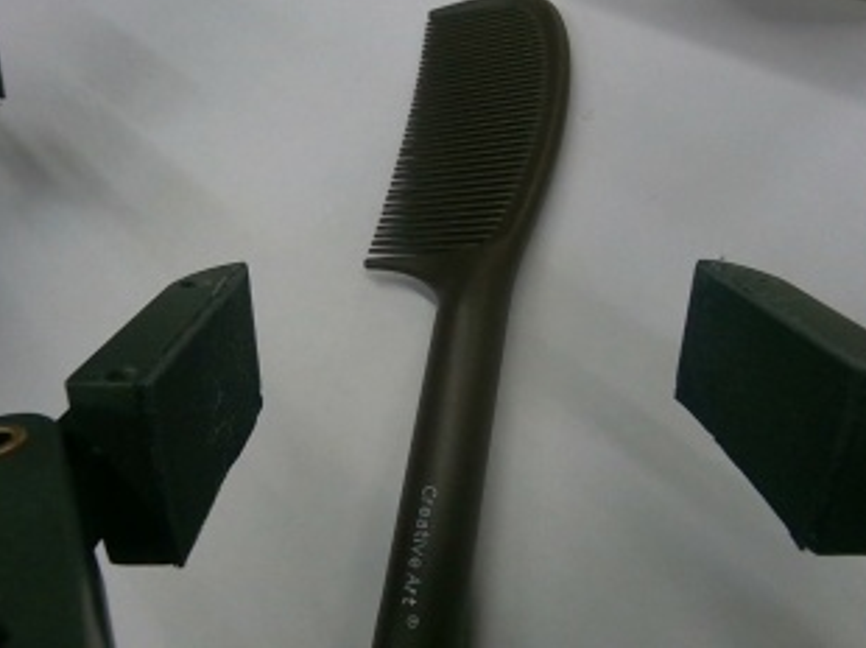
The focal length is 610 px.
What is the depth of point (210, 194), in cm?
22.0
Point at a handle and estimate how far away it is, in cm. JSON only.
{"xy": [426, 593], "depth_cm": 12.6}
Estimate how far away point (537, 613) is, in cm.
13.5
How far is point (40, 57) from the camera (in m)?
0.30
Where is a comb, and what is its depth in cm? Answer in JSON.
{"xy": [479, 152], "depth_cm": 18.2}
